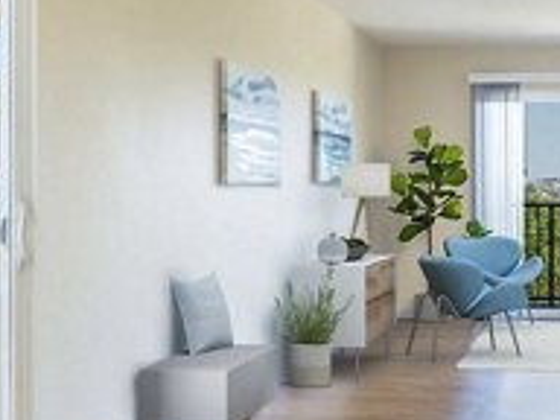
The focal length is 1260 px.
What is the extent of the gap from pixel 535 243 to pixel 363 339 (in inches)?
184

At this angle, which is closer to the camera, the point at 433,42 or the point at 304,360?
the point at 304,360

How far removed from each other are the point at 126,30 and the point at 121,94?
0.82 feet

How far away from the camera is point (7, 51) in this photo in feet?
12.3

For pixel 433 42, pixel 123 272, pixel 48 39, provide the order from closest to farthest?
pixel 48 39 → pixel 123 272 → pixel 433 42

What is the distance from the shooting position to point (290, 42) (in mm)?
7388

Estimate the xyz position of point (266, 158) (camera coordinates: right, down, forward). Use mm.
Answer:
(-73, -275, 6783)

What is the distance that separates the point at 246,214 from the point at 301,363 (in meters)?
0.94

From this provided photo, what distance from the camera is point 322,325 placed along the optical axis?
22.6 feet

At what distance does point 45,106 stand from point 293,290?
3.56 meters

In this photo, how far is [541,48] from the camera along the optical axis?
10733 mm

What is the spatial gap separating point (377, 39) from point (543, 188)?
94.3 inches

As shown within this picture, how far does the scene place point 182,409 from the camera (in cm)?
474

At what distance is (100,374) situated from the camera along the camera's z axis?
4.41 m

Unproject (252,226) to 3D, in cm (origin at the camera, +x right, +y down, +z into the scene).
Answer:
(-15, 8, 656)

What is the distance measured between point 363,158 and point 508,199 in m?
1.50

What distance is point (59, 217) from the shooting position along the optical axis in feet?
13.3

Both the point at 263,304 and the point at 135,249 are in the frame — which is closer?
the point at 135,249

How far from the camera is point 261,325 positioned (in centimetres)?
666

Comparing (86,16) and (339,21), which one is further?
(339,21)

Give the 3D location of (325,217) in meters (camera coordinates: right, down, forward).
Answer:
(0.30, 0.05, 8.49)

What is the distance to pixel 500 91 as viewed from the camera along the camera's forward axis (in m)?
10.8

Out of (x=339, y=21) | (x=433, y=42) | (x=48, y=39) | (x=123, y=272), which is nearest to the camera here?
(x=48, y=39)
